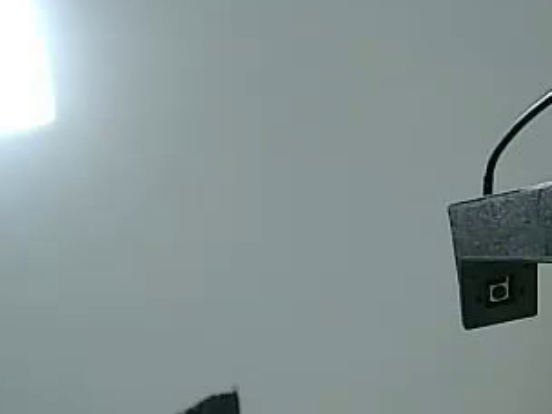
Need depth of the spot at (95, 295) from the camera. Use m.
1.134 m.
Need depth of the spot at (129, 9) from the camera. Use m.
1.145 m.
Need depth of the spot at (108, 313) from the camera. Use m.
1.136 m.
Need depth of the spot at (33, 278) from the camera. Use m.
1.124 m.
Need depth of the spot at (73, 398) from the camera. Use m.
1.129 m.
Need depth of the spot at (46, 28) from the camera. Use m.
1.128 m.
